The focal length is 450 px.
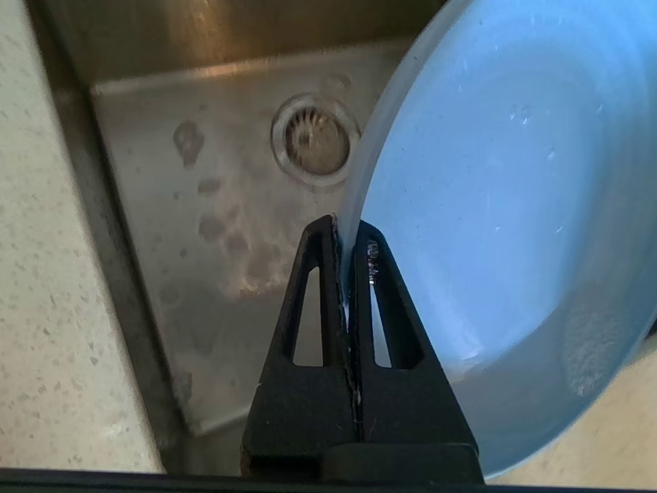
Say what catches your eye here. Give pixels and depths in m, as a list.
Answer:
- drain strainer (315,140): 0.540 m
- plate (532,206): 0.203 m

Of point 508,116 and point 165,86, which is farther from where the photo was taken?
point 165,86

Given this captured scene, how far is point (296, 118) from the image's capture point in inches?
20.97

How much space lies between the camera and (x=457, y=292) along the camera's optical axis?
0.193 meters

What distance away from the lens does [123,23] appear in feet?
1.244

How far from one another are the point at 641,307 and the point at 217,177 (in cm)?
39.4

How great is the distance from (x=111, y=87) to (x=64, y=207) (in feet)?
0.915

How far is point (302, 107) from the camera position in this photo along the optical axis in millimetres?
537

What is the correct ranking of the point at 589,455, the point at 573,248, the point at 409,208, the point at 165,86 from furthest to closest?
the point at 165,86
the point at 589,455
the point at 573,248
the point at 409,208

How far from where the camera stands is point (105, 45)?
0.395m

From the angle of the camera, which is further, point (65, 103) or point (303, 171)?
point (303, 171)

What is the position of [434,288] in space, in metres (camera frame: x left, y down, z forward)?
(-0.043, 0.017, 0.185)

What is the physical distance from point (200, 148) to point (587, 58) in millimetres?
386

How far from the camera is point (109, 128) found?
44.8cm

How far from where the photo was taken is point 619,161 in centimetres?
22.1

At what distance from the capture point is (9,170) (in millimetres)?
220

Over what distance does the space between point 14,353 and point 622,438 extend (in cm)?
42.0

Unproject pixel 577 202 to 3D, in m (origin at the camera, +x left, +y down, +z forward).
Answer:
(-0.117, -0.021, 0.219)
